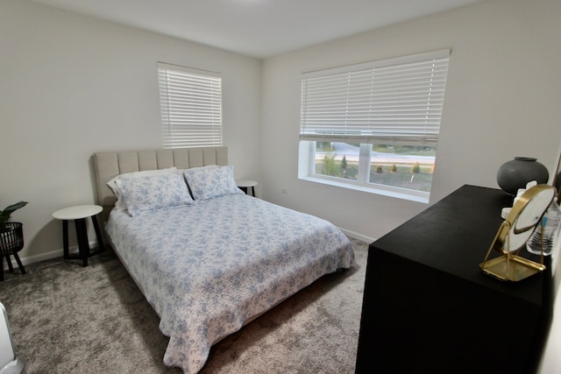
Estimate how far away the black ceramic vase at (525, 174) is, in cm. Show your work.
Edges: (497, 183), (544, 165)
True size: about 29.0 cm
Size in pixels = sqrt((544 - 497)^2 + (183 - 165)^2) = 50 px
Focal length: about 260 px
Depth = focal length * true size / size in pixels = 260 * 29.0 / 50 = 150.8 cm
